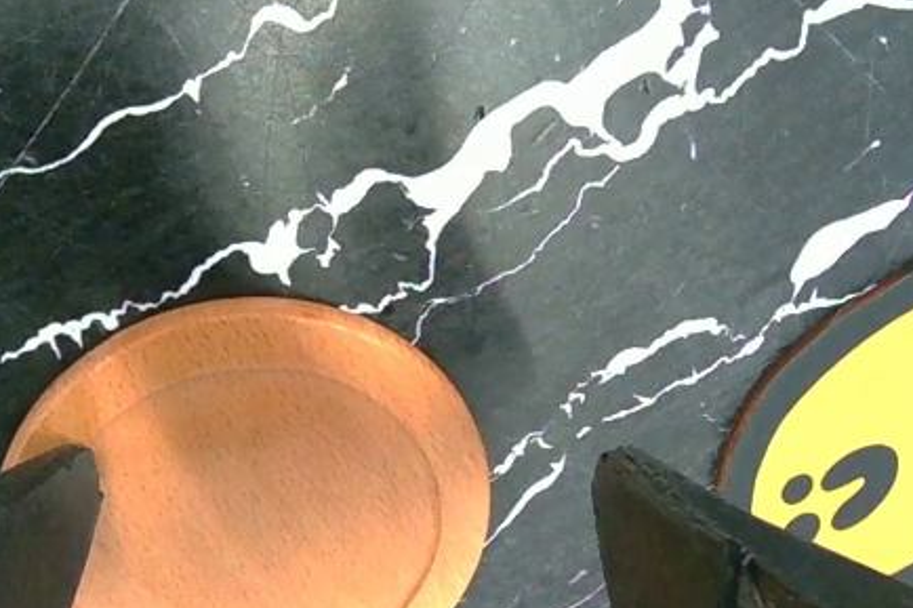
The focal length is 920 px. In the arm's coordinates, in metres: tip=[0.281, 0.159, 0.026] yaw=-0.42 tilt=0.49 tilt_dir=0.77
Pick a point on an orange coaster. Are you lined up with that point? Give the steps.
Orange coaster: pixel (272, 421)
Going straight down, the gripper lands at: (326, 440)
Gap right in the image ≈ -0.008 m
Gap up in the image ≈ 0.004 m
Image right, in the arm's axes = (cos(yaw), sin(yaw)) = (cos(-0.42), sin(-0.42)) = (0.913, -0.408)
Image up, in the arm's axes = (-sin(yaw), cos(yaw)) = (0.408, 0.913)
Move = gap right * image right + gap up * image up = -0.008 * (0.913, -0.408) + 0.004 * (0.408, 0.913) = (-0.006, 0.007) m
Goal = tip + move = (0.281, 0.159) + (-0.006, 0.007) = (0.275, 0.166) m
Distance to move = sqrt((-0.006)^2 + 0.007^2) = 0.009 m
Lined up (within 0.02 m)? 0.009 < 0.02, so yes
